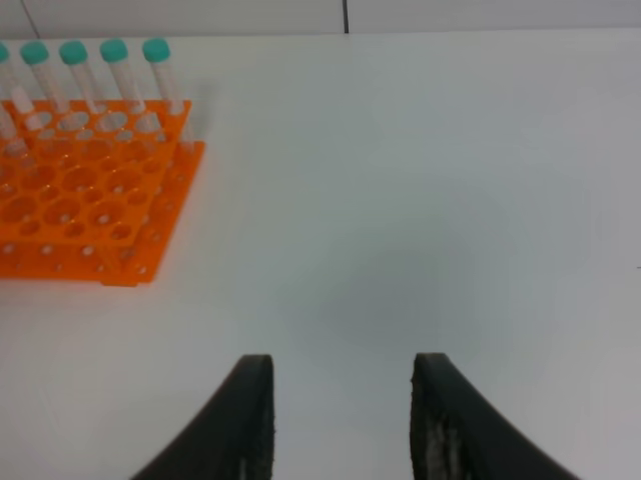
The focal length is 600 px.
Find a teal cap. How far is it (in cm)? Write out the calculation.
Position in the image: (34, 54)
Endpoints: (22, 58), (46, 48)
Apparent size = sqrt((46 - 22)^2 + (58 - 48)^2) = 26 px
Physical size ≈ 2.1 cm
Distance from the camera = focal length * physical size / apparent size = 600 * 2.1 / 26 = 48.5 cm
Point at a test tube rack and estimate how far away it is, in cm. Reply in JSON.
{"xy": [92, 200], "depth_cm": 45.9}
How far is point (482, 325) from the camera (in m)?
0.408
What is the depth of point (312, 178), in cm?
52.0
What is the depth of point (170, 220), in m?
0.489
